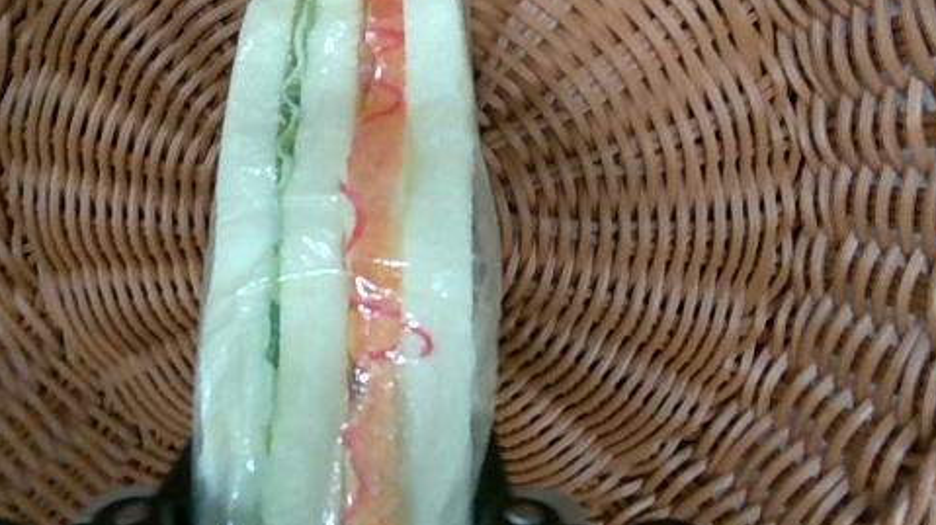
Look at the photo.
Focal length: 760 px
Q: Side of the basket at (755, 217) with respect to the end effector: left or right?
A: Going by the photo, right.
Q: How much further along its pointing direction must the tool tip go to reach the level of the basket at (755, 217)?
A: 3.8 centimetres ahead.
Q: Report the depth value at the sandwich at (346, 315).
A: I'd say 12.5 centimetres.
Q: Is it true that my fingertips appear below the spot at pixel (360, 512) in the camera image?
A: No.
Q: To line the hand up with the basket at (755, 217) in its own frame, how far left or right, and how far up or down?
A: The gripper should go 10.2 centimetres to the right and 4.3 centimetres up.
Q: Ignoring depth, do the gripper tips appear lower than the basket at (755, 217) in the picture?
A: Yes.
